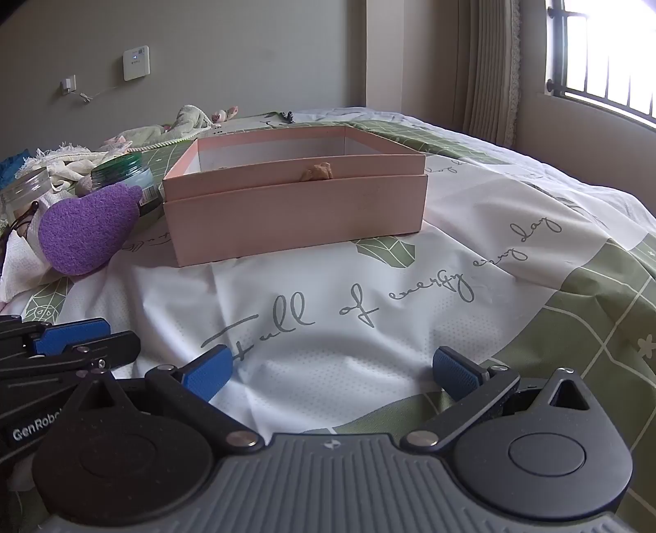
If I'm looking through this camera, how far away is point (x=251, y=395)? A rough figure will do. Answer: Point (x=251, y=395) sits about 0.13 m away.
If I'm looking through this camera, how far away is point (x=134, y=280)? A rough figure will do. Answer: Point (x=134, y=280) sits about 0.19 m away.
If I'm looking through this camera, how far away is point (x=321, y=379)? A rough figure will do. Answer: Point (x=321, y=379) sits about 0.14 m away.
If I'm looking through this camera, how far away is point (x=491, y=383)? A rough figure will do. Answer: Point (x=491, y=383) sits about 0.08 m away.
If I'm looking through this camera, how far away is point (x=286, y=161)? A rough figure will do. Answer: Point (x=286, y=161) sits about 0.19 m away.
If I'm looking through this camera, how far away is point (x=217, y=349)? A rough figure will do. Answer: Point (x=217, y=349) sits about 0.13 m away.
